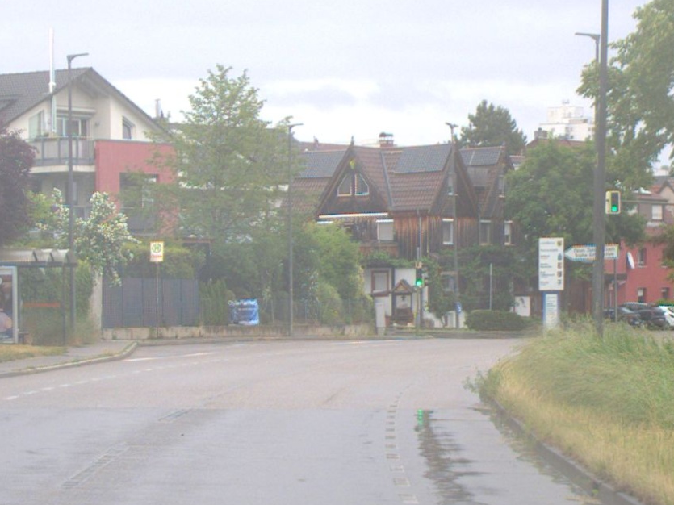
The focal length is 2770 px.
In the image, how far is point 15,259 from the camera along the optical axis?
7136 cm

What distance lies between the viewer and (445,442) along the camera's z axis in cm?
2977

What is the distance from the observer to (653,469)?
21.0 m

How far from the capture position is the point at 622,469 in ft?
72.7

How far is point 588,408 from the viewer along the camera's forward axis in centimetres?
3088

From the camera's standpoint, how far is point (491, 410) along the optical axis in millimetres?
39120

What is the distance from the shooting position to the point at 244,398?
4205cm
